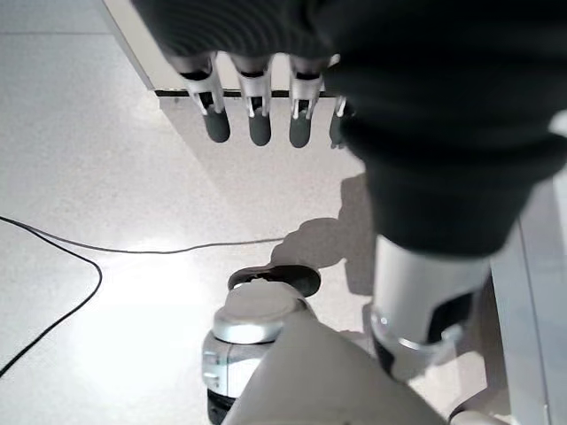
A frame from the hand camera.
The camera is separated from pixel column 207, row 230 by 58.4 centimetres.
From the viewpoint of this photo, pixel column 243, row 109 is 63.4 centimetres away.
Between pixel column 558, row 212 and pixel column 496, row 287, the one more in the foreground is pixel column 558, row 212.
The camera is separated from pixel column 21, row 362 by 51.2 centimetres.
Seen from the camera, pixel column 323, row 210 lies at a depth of 61.2 centimetres.
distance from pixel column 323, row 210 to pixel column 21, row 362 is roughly 66.1 centimetres
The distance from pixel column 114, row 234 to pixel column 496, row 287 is 76.3 centimetres.
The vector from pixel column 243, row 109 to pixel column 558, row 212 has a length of 60.7 centimetres.
